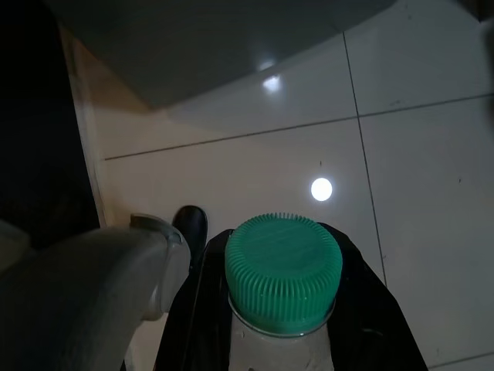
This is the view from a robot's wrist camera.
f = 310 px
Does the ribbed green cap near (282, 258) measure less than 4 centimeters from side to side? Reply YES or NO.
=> YES
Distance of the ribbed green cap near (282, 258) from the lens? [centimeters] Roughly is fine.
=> About 7 centimeters
